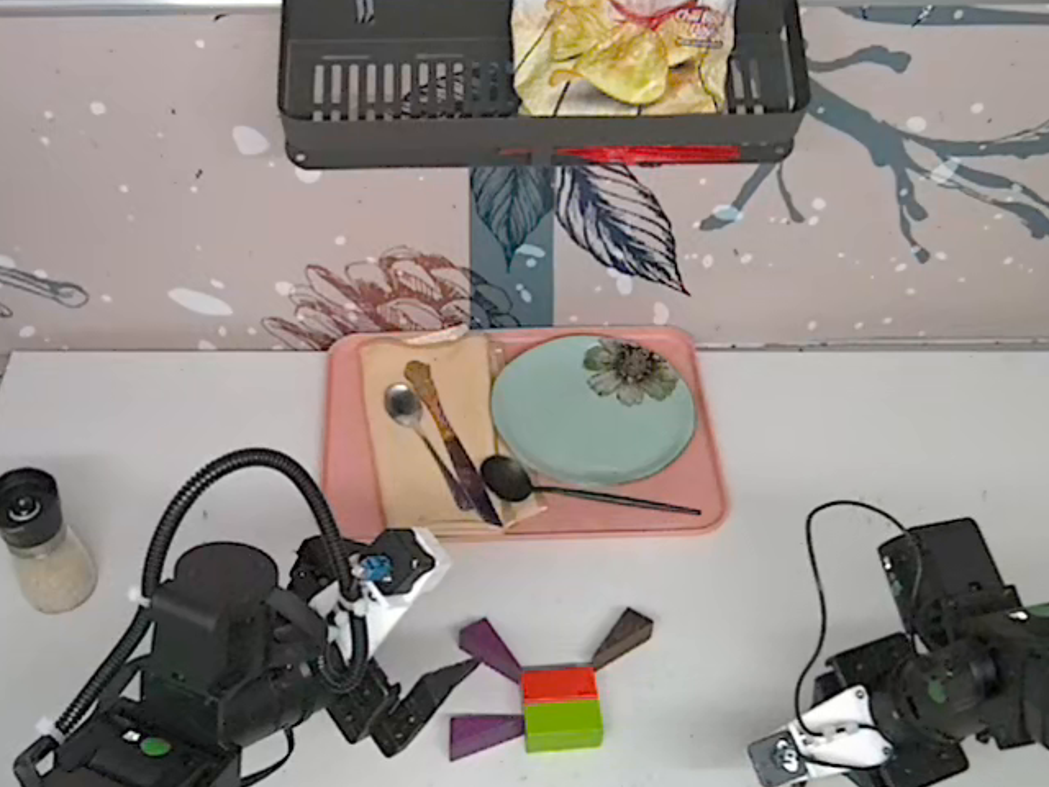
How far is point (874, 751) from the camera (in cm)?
79.4
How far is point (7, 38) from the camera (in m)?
1.014
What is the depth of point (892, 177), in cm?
112.5
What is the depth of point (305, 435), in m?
1.169
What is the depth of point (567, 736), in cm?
95.3
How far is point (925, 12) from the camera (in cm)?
99.7
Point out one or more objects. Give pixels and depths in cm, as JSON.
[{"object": "green rectangular block", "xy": [548, 720], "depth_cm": 94.8}, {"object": "dark brown wedge", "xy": [631, 628], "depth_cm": 99.3}, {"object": "iridescent gold purple knife", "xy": [420, 377], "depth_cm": 120.6}, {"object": "pink serving tray", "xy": [689, 492], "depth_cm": 111.9}, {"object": "silver spoon", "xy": [402, 402], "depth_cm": 116.8}, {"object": "mint green flower plate", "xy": [576, 410], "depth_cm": 117.4}]
